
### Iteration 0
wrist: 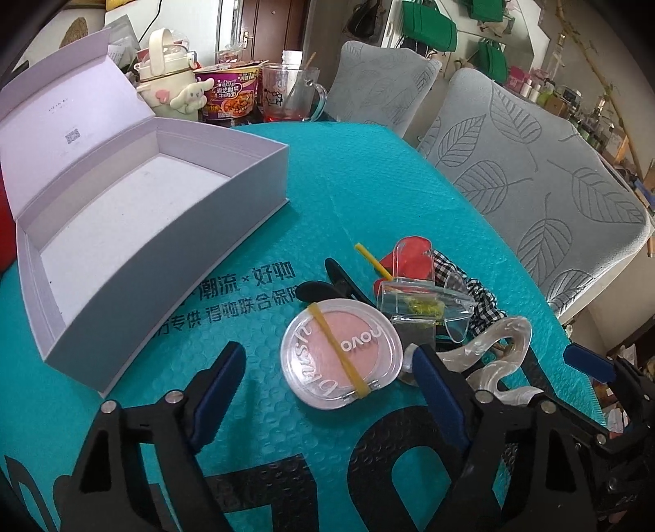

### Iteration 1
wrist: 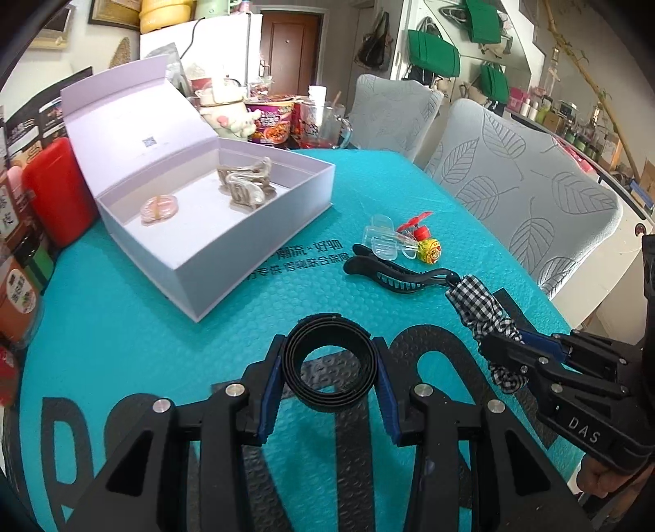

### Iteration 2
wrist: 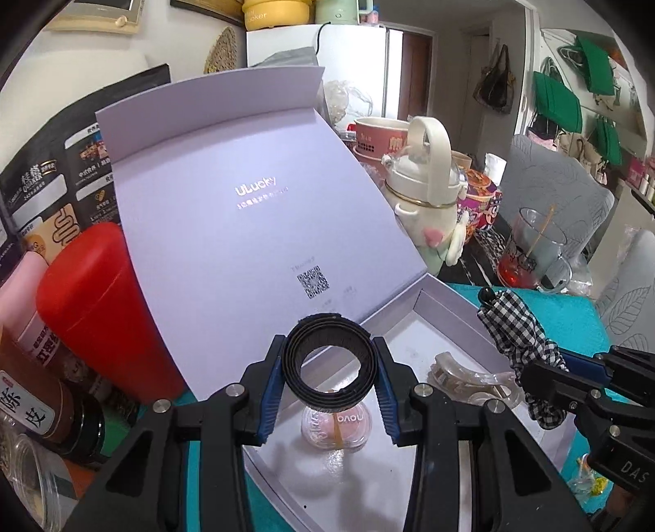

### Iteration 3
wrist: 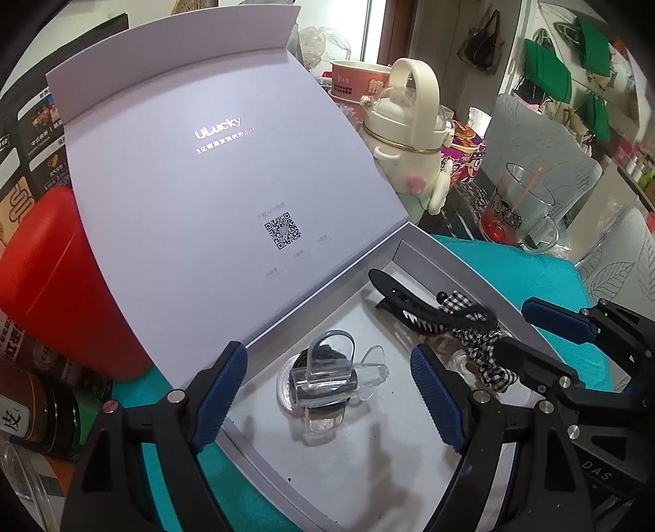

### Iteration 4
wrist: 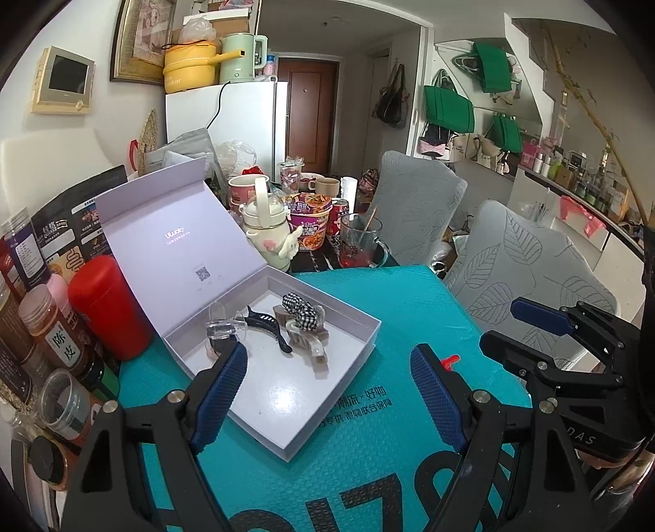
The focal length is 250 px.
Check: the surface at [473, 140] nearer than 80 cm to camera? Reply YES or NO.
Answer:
NO
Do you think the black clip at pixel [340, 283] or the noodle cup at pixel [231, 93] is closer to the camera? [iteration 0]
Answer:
the black clip
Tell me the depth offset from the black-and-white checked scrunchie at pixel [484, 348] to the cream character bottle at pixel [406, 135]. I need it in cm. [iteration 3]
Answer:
approximately 3.1 cm
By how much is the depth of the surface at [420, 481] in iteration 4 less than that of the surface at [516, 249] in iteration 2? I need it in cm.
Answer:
5.6 cm
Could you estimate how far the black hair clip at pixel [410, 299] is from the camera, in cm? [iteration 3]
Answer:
approximately 18.7 cm
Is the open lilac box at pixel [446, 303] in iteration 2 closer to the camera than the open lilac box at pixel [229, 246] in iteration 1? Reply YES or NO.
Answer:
NO
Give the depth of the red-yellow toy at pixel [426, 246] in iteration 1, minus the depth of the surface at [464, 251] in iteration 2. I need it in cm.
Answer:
-12.0 cm
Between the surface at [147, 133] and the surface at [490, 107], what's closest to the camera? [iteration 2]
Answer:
the surface at [147, 133]
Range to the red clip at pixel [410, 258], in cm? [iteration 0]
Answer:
approximately 15.7 cm
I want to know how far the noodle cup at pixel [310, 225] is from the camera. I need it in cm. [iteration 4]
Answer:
approximately 54.9 cm
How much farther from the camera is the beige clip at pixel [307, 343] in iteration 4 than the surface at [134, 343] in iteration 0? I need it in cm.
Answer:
22.8 cm
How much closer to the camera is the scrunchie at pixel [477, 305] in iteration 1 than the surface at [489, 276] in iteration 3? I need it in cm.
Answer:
10.0 cm
